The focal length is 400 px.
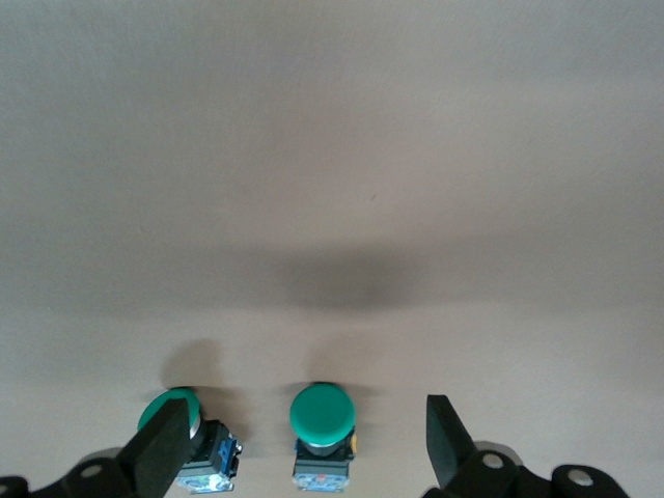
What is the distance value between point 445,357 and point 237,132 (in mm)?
167

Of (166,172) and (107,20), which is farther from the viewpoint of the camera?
(166,172)

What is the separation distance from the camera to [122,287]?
212 millimetres

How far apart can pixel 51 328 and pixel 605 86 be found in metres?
0.30

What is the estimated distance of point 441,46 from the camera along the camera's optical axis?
0.14 m

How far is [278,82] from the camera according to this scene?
15.4 cm

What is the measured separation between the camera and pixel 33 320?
227mm

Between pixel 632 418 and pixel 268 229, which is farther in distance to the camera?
pixel 632 418

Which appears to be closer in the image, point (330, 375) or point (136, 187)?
point (136, 187)

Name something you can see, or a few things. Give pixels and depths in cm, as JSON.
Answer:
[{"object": "green button", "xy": [321, 415], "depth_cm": 23.3}]

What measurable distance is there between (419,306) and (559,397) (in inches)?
4.74

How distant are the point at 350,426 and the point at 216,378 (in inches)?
3.47

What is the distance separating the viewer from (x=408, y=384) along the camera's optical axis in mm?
248

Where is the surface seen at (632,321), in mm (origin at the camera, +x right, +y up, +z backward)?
(159, -36, -214)

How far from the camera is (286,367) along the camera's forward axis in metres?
0.24

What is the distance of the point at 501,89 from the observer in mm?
153

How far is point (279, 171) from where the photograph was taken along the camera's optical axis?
174 millimetres

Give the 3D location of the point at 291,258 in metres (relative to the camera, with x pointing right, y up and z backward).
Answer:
(-0.022, -0.003, -0.199)
